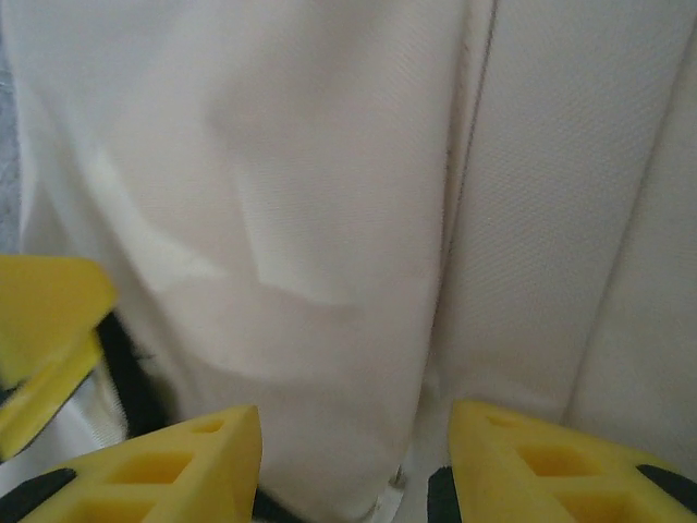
Q1. Camera distance of the surface at (671,55)? Report lengths in centimeters. Answer in JSON.
A1. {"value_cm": 6.3}

Q2. Tell me the distance between the surface at (671,55) and the surface at (679,328). Report lengths in centimeters. Answer in JSON.
A2. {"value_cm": 4.2}

Q3. What distance is the surface at (501,59) from the camera at? Report lengths in centimeters. Answer in JSON.
A3. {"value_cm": 7.3}

Q4. Give me the range from the camera to the surface at (288,112). Report lengths in centimeters. Answer in JSON.
A4. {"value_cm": 10.0}

Q5. If you measured straight from the surface at (501,59) to the surface at (288,112) with a ruler, what would you get? Report lengths in centimeters. Answer in JSON.
A5. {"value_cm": 4.9}

